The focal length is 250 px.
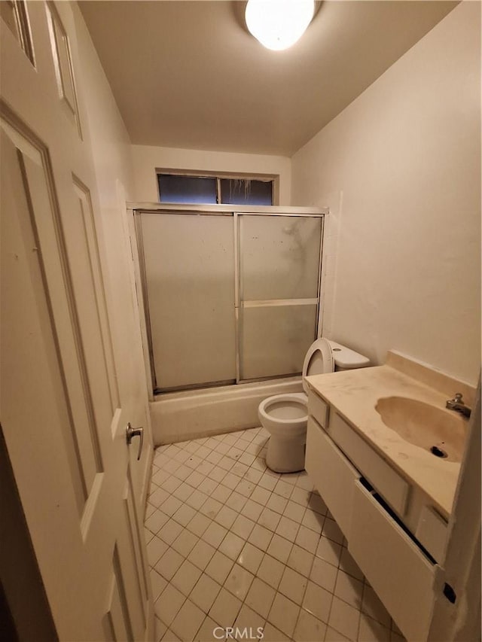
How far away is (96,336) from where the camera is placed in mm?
598

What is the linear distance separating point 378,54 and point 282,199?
4.25ft

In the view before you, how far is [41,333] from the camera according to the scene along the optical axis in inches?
13.9

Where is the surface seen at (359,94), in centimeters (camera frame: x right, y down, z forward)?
(71, -136, 148)

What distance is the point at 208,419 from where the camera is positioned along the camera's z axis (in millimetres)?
2027

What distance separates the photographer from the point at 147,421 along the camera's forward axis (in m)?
1.80

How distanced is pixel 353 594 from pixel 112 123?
2609 millimetres

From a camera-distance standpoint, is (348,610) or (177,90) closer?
(348,610)

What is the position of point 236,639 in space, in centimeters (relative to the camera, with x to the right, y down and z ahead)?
(-2, 123, 96)

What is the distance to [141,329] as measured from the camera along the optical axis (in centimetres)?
181

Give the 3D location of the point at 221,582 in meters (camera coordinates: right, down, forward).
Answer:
(-0.09, 1.19, 1.12)

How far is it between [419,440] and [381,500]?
35 cm

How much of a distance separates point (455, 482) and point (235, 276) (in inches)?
64.1

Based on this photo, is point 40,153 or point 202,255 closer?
point 40,153

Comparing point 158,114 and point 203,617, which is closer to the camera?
point 203,617

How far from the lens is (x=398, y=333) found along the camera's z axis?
4.47 ft

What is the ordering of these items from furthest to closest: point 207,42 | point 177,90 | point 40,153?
point 177,90
point 207,42
point 40,153

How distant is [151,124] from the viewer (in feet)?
5.80

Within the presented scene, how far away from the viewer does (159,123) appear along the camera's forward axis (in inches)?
69.3

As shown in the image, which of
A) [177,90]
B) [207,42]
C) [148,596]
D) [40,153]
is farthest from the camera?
[177,90]

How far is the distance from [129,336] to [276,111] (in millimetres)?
1745

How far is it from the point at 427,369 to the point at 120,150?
2147mm

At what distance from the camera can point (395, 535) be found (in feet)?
2.60
